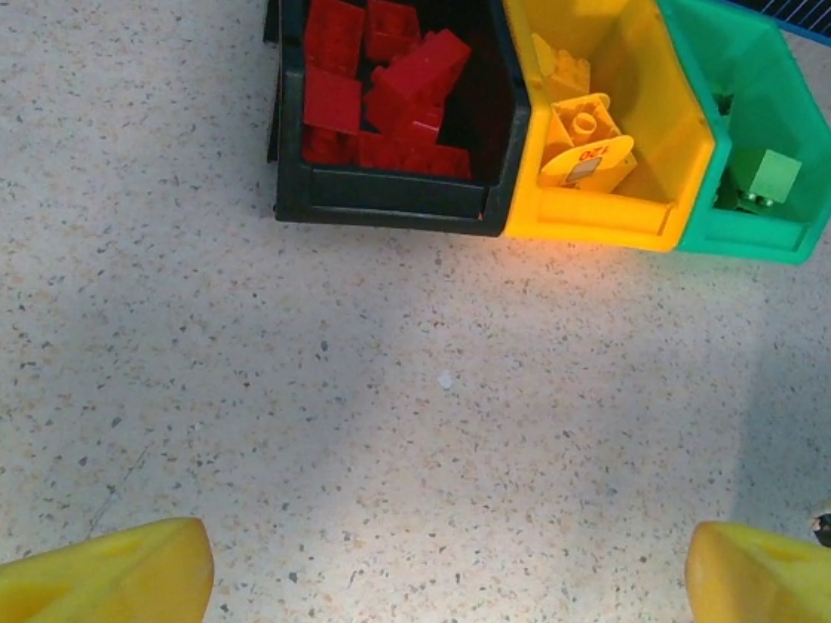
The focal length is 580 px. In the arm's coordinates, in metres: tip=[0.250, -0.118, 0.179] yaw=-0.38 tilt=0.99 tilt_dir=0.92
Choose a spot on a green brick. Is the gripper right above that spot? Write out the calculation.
Green brick: pixel (773, 177)
Where the gripper would land: (289, 595)
Gap right in the picture ~ 0.276 m
Gap up in the picture ~ 0.261 m
Picture right, in the arm's axes = (cos(yaw), sin(yaw)) = (cos(-0.38), sin(-0.38)) = (0.929, -0.371)
Picture up, in the arm's axes = (-sin(yaw), cos(yaw)) = (0.371, 0.929)
Move = gap right * picture right + gap up * picture up = 0.276 * (0.929, -0.371) + 0.261 * (0.371, 0.929) = (0.353, 0.140) m
Goal = tip + move = (0.250, -0.118) + (0.353, 0.140) = (0.603, 0.022) m
Distance to move = sqrt(0.353**2 + 0.140**2) = 0.380 m
Lined up (within 0.02 m)? 0.380 >= 0.02, so no
